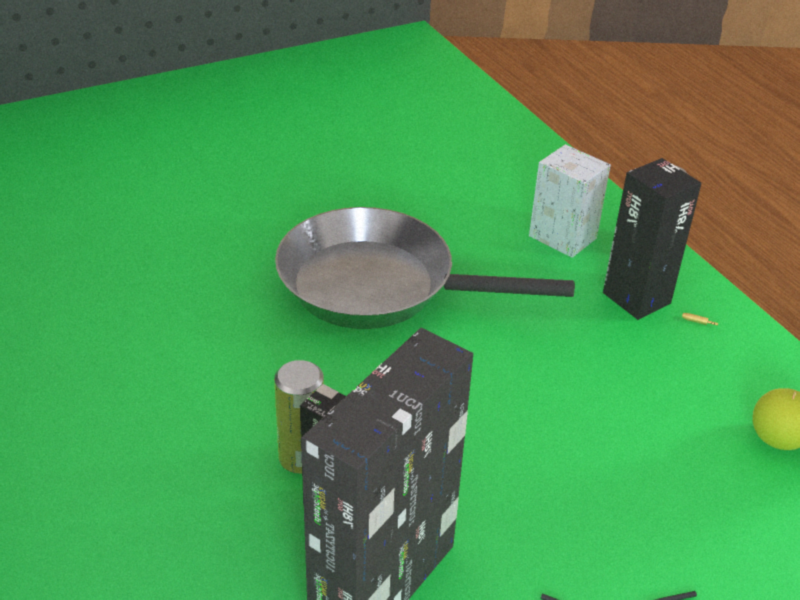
### I wonder if the box at (387, 475) is further away from the camera than the surface at (659, 256).
no

### Looking at this photo, would you say the surface at (296, 410) is nearer to the camera than the pan at (380, 268)?
yes

### Is the camera closer to the surface at (599, 166) than to the surface at (449, 356)?
no

### Where along the depth axis is the surface at (380, 127), counting from the camera? Report lengths in cm. Round it.
approximately 182 cm

### depth from camera for the surface at (778, 404)
Report lengths in cm. Round it.
approximately 125 cm

### How far off is the surface at (387, 218) from whoever took this picture? Report lengths in cm. Round it.
approximately 156 cm

### Using depth, how far is the pan at (380, 268) from the surface at (659, 256)? Report lengths in cm. Round it.
approximately 38 cm

### Straight-line distance, the box at (387, 475) to the surface at (449, 356)? Report lengths in cm. Round it.
approximately 12 cm

